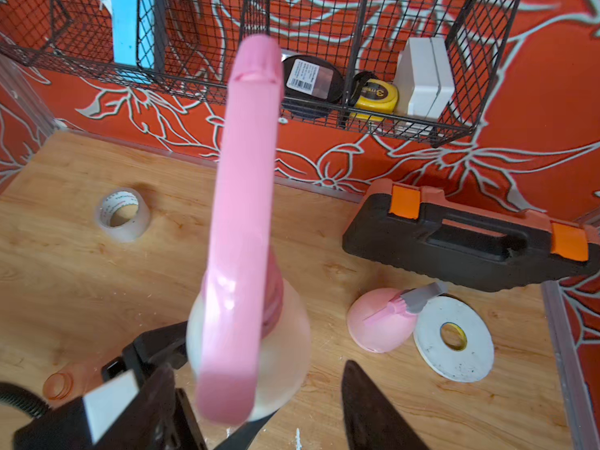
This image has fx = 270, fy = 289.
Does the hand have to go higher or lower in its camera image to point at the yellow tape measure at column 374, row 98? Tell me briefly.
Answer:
Go up.
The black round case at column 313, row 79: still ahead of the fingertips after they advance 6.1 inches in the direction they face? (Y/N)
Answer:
Y
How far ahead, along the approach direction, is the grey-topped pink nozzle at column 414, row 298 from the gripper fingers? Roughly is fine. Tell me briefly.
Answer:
Still 7 inches.
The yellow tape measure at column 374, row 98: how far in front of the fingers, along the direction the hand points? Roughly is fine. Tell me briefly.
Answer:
It's 11 inches.
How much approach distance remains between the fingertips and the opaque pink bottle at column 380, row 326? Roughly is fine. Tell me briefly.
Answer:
Estimated 8 inches.
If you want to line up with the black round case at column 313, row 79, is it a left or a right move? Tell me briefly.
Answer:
I'd say right.
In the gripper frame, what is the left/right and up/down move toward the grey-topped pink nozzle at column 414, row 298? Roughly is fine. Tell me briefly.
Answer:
The gripper should go 7 inches right and 4 inches down.
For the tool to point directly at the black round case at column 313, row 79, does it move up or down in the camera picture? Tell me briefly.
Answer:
Shift up.
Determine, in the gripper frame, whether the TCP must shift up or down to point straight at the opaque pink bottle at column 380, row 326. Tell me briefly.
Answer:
It's down.
